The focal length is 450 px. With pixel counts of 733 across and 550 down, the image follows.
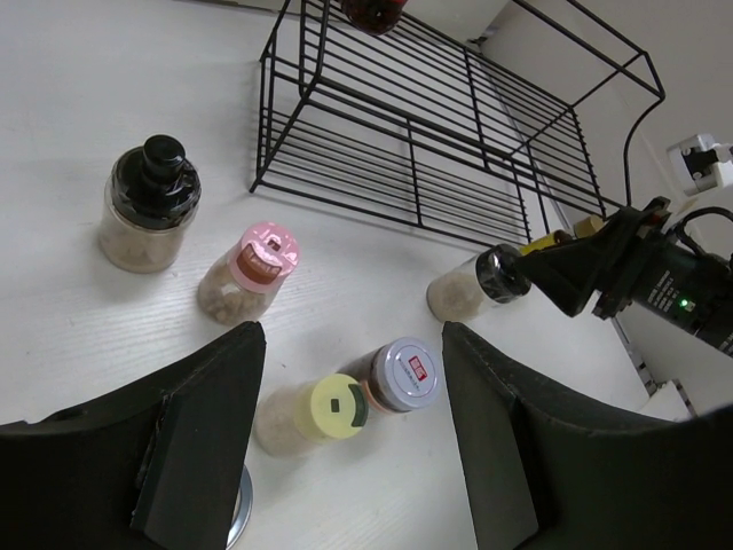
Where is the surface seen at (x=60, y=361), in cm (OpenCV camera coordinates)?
(-23.2, 6.0, 33.2)

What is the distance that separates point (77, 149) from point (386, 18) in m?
0.31

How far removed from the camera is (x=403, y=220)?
22.69 inches

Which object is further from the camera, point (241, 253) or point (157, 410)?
point (241, 253)

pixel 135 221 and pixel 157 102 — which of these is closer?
pixel 135 221

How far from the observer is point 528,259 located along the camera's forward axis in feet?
1.38

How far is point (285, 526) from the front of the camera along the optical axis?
0.37m

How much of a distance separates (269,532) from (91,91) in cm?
43.3

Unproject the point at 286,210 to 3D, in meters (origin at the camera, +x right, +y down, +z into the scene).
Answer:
(-0.091, -0.079, 0.492)

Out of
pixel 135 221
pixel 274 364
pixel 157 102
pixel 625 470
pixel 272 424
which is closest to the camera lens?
pixel 625 470

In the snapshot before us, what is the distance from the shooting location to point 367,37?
0.69 metres

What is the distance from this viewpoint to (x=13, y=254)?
1.121ft

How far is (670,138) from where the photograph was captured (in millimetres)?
709

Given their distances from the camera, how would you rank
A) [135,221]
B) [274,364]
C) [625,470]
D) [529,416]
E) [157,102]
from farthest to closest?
1. [157,102]
2. [274,364]
3. [135,221]
4. [529,416]
5. [625,470]

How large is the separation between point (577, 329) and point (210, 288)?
1.830 ft

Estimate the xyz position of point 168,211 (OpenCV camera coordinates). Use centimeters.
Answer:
(-14.2, -5.0, 31.6)

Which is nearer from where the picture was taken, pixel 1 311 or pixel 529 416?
pixel 529 416

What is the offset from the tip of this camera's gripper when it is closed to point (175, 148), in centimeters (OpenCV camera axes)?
(-12.2, -10.4, 14.3)

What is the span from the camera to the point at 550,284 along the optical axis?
1.327ft

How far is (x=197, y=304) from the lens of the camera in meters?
0.40

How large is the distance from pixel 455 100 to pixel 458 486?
554 millimetres

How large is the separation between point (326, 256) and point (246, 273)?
0.546 feet

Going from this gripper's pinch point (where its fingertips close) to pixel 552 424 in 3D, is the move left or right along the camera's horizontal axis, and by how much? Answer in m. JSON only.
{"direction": "right", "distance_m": 0.032}

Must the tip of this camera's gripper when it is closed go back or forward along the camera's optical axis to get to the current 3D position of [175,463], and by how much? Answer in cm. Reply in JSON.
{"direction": "back", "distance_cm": 6.6}

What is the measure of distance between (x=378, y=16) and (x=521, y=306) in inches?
16.45

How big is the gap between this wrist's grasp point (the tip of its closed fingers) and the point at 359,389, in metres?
0.20

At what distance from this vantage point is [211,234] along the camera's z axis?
1.427 ft
